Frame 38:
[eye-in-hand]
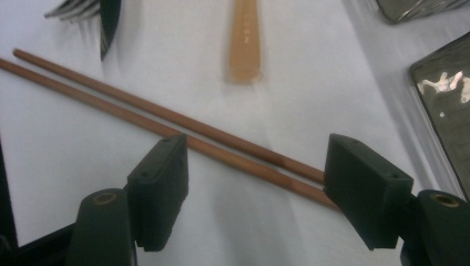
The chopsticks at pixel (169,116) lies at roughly 13 centimeters from the camera.
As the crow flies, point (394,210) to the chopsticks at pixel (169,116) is 11 centimeters.
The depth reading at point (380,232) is 7 centimeters.
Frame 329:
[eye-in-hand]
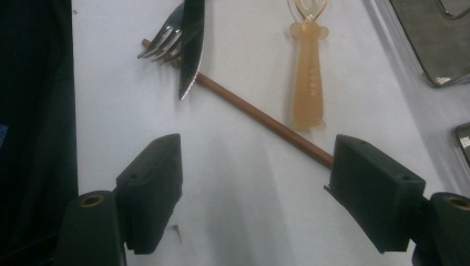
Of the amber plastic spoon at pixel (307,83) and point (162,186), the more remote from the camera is the amber plastic spoon at pixel (307,83).
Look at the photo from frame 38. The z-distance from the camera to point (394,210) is 7 centimeters.
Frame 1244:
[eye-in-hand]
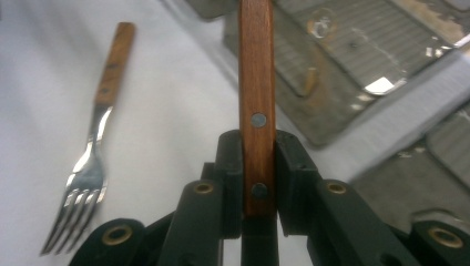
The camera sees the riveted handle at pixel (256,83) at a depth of 9 centimeters.
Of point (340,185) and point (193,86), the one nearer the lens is point (340,185).
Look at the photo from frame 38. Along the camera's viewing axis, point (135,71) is 14 centimeters out.
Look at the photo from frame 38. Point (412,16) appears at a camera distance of 16 centimeters.
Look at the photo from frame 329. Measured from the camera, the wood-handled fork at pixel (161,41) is 16 centimeters away.
